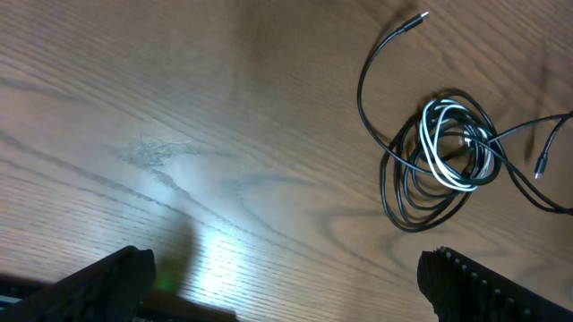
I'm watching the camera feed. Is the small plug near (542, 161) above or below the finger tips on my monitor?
Above.
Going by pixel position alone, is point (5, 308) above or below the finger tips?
Below.
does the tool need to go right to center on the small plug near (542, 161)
Yes.
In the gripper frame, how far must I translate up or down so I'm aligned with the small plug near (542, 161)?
Down: 0.093 metres.
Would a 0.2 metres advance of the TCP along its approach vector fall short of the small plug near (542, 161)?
Yes.
